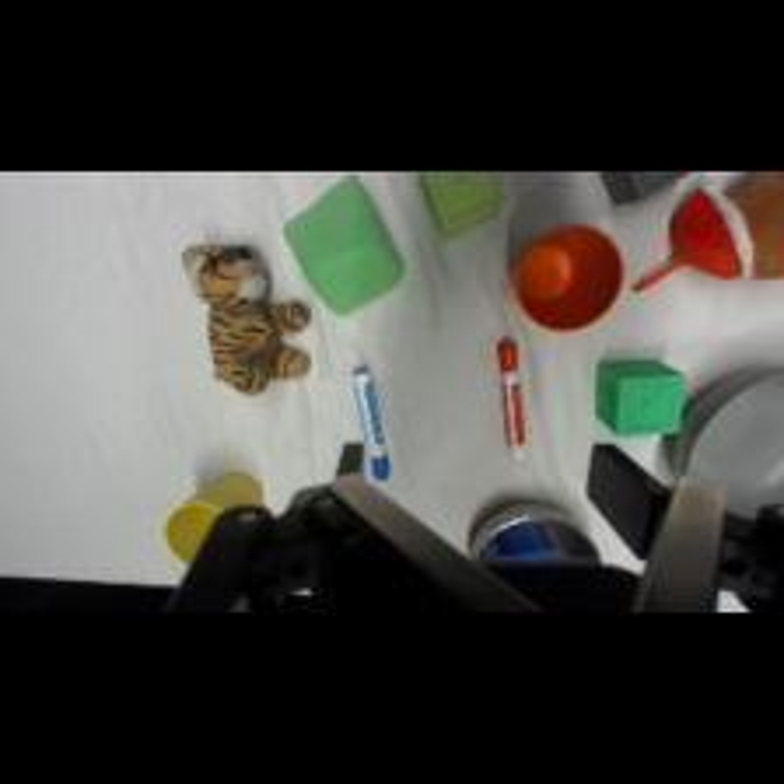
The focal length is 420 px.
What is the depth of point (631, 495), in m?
0.121
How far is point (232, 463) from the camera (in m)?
0.477
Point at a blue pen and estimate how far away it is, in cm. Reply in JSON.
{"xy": [362, 383], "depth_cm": 42.3}
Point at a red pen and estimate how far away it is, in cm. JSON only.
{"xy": [509, 351], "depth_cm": 40.6}
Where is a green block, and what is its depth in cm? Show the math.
Pixel: (341, 243)
Endpoints: (319, 200), (369, 300)
Size in the image = sqrt((369 - 319)**2 + (300 - 200)**2) = 112 px
Physical size ~ 9.8 cm
Depth = focal length * physical size / size in the image = 420 * 9.8 / 112 = 36.8 cm
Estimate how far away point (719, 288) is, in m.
0.391
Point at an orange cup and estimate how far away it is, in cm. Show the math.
Pixel: (568, 278)
Endpoints: (516, 280), (621, 280)
Size in the image = 621 - 516 = 105 px
Physical size ~ 9.4 cm
Depth = focal length * physical size / size in the image = 420 * 9.4 / 105 = 37.6 cm
